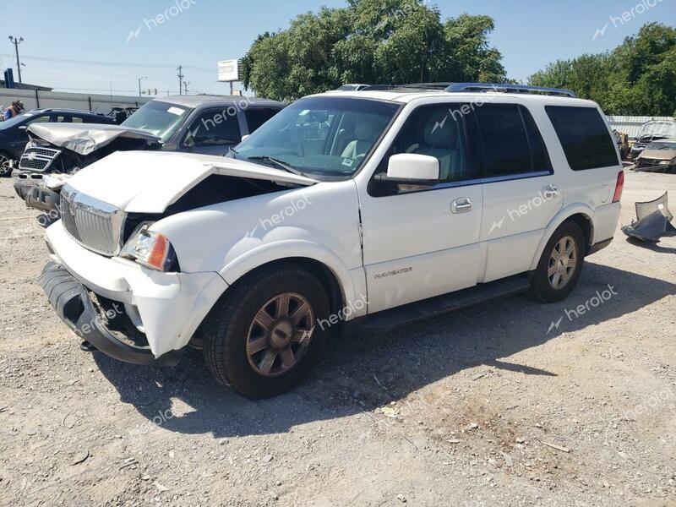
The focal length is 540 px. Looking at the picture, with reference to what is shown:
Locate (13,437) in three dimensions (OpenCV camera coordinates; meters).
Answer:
(-1.83, 1.04, 3.07)

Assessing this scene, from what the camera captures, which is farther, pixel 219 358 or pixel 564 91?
pixel 564 91

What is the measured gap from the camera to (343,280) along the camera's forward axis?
3654mm

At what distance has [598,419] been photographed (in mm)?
3594

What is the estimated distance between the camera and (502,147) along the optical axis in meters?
4.65

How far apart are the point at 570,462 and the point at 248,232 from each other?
2298 millimetres

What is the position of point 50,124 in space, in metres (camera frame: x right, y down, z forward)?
(-3.72, -1.66, 7.02)

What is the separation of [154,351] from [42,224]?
3.23 m

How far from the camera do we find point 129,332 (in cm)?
328

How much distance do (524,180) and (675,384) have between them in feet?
6.51

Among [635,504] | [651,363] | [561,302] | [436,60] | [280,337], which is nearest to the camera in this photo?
[635,504]

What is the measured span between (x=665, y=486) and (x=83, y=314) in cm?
341

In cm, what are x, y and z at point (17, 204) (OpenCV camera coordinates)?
(-558, -86, 946)

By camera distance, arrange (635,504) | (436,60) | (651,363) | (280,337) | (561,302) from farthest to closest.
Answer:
(436,60), (561,302), (651,363), (280,337), (635,504)

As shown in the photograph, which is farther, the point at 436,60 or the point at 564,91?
the point at 436,60

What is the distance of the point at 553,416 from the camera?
3.60m

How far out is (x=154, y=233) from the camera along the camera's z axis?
299 cm

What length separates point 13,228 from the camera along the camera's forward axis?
24.9 feet

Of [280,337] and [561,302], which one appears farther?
[561,302]

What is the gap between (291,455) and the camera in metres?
3.05

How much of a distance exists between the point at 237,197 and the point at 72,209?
1.21m

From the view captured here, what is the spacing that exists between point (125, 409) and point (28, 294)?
2.38 m

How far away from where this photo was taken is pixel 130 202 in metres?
3.22
